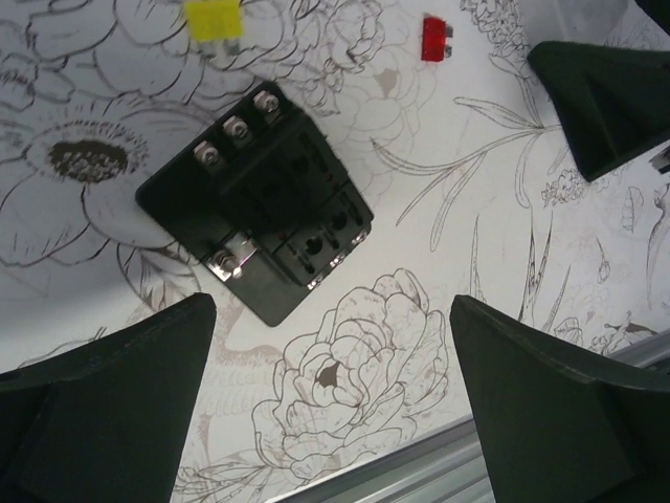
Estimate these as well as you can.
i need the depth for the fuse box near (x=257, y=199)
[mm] 154
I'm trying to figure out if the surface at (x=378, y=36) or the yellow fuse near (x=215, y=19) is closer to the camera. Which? yellow fuse near (x=215, y=19)
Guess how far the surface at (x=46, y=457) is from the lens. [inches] 2.6
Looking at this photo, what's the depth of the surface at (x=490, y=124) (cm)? 23.4
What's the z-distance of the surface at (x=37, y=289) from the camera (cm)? 14.3
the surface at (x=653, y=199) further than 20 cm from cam yes
